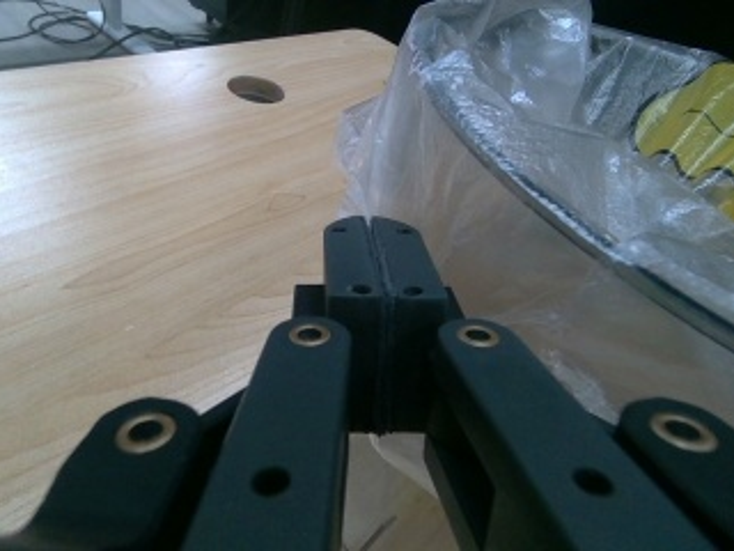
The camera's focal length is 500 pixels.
1. What distance is point (251, 35) from the camera at? Measure in millimeters. Leave out the unit.
1673
2. How far into the scene is point (423, 255), counting from the camera? Measure in millimeters. Leave out the unit.
100
3. What is the true 3D distance from point (60, 35) to point (423, 255)? Measure in millimeters. Leave out the unit.
2013
4. Tell me: point (60, 35) or point (336, 65), which is nearer the camera?
point (336, 65)
